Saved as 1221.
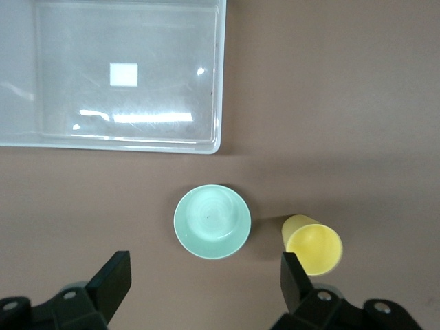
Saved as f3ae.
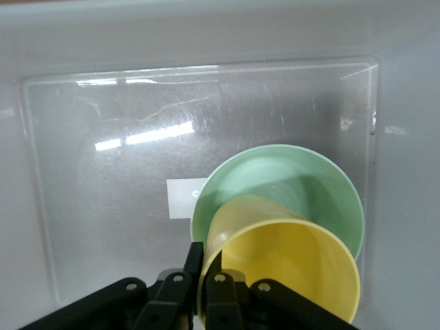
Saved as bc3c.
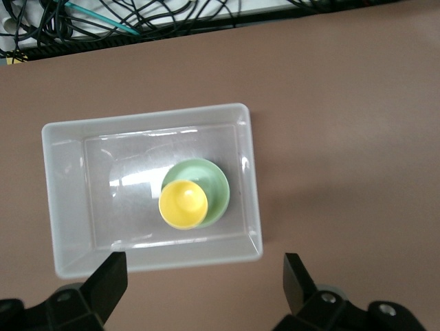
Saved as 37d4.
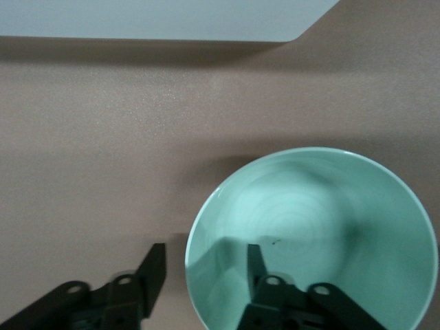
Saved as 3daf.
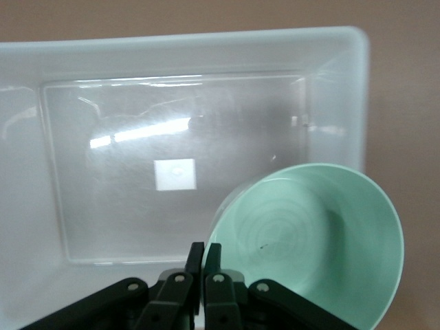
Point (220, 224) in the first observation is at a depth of 45.9 centimetres.
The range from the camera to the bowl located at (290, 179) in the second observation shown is 22.3 centimetres.
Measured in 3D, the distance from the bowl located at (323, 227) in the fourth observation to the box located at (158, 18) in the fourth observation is 15.0 centimetres.
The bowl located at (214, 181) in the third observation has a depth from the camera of 47.4 centimetres.
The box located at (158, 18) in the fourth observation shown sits 11.9 centimetres from the camera.
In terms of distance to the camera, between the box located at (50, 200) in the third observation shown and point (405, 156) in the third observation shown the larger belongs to point (405, 156) in the third observation shown.
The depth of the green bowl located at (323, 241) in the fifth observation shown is 20.7 centimetres.
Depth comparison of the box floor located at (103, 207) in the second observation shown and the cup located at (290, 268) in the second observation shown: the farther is the box floor.
